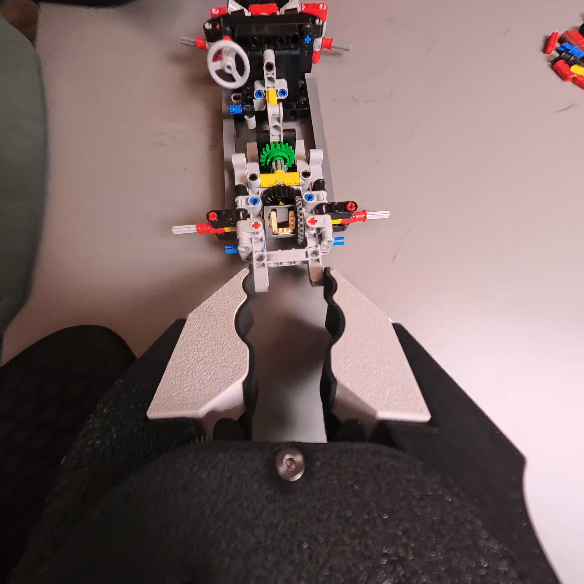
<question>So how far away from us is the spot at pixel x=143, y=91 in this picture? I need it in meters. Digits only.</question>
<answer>0.224</answer>
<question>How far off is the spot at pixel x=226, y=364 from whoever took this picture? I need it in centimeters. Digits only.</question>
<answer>7.5</answer>
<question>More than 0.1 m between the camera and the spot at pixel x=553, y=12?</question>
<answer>yes</answer>
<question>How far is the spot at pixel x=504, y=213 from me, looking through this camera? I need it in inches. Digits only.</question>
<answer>6.3</answer>
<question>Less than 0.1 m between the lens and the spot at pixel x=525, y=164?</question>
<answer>no</answer>
